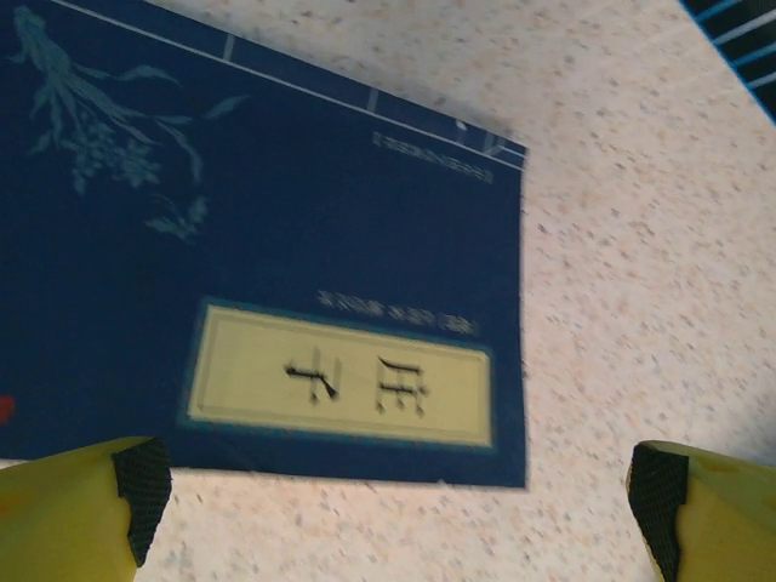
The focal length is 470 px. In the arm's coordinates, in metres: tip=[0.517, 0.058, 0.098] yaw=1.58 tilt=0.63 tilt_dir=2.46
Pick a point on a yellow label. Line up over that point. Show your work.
Yellow label: pixel (346, 382)
Spot straight below the gripper: (329, 411)
Error right in the picture ≈ 0.005 m
Error up in the picture ≈ 0.008 m
Picture right, in the arm's axes = (cos(yaw), sin(yaw)) = (cos(1.58), sin(1.58)) = (-0.009, 1.000)
Picture up, in the arm's axes = (-sin(yaw), cos(yaw)) = (-1.000, -0.009)
Move = error right * picture right + error up * picture up = 0.005 * (-0.009, 1.000) + 0.008 * (-1.000, -0.009) = (-0.008, 0.005) m
Target = tip + move = (0.517, 0.058) + (-0.008, 0.005) = (0.509, 0.063) m
Distance to move = sqrt((-0.008)^2 + 0.005^2) = 0.009 m
Lined up before the move (within 0.02 m)? 0.009 < 0.02, so yes
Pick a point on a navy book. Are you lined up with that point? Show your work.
Navy book: pixel (243, 230)
Spot straight below the gripper: (329, 411)
Error right in the picture ≈ -0.022 m
Error up in the picture ≈ 0.052 m
Picture right, in the arm's axes = (cos(yaw), sin(yaw)) = (cos(1.58), sin(1.58)) = (-0.009, 1.000)
Picture up, in the arm's axes = (-sin(yaw), cos(yaw)) = (-1.000, -0.009)
Move = error right * picture right + error up * picture up = -0.022 * (-0.009, 1.000) + 0.052 * (-1.000, -0.009) = (-0.052, -0.022) m
Target = tip + move = (0.517, 0.058) + (-0.052, -0.022) = (0.465, 0.036) m
Distance to move = sqrt((-0.052)^2 + (-0.022)^2) = 0.056 m
Lined up (within 0.02 m)? 0.056 >= 0.02, so no
